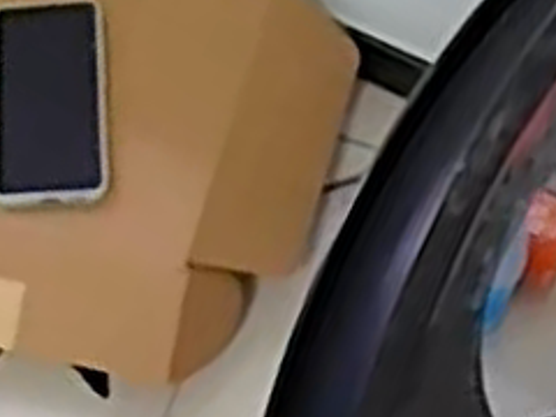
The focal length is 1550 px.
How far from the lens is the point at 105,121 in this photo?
105.3cm

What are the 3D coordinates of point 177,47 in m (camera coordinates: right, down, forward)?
(-0.070, -0.112, 1.080)

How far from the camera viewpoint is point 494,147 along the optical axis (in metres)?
0.28

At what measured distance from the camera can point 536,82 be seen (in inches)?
11.51

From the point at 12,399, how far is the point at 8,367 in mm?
23

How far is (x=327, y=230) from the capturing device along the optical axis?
109.7 centimetres

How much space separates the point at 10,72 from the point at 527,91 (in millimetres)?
824

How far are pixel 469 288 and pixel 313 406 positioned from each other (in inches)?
1.62

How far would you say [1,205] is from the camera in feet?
3.37

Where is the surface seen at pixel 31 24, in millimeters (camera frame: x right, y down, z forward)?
(-175, -131, 1104)

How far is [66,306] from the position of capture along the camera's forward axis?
103.8 cm

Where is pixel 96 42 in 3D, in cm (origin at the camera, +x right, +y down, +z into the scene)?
(-12.8, -11.6, 108.9)

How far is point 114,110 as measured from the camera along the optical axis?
1056 mm

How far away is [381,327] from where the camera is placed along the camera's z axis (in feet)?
0.90

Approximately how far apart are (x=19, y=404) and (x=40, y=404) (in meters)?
0.02

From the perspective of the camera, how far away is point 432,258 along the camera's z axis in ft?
0.91
